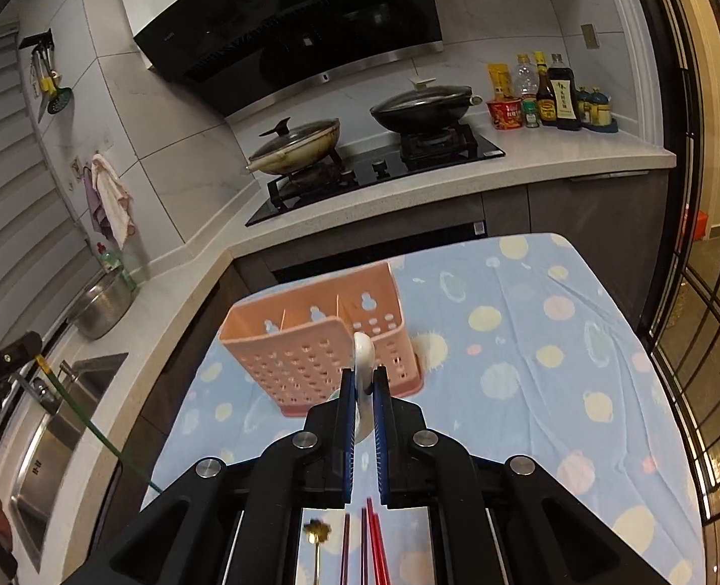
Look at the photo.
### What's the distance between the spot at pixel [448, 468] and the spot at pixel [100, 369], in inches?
32.7

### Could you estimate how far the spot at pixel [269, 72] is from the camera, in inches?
35.1

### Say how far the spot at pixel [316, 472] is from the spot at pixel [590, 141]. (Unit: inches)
39.6

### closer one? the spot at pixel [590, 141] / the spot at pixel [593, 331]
spot at pixel [593, 331]

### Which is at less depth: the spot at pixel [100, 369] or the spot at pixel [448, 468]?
spot at pixel [448, 468]

